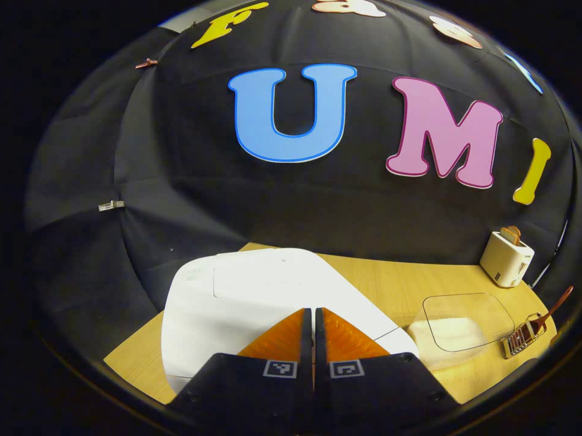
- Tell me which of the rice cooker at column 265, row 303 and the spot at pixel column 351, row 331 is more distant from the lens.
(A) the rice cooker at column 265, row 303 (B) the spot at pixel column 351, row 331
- (A) the rice cooker at column 265, row 303
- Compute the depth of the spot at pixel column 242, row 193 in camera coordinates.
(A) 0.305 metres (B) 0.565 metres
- (B) 0.565 metres
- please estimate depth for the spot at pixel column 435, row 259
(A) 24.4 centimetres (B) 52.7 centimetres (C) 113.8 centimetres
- (B) 52.7 centimetres
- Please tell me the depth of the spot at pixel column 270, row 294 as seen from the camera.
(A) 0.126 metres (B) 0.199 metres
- (B) 0.199 metres
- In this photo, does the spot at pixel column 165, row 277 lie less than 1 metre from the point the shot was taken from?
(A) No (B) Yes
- (B) Yes
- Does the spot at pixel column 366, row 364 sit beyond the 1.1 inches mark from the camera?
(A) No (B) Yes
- (B) Yes
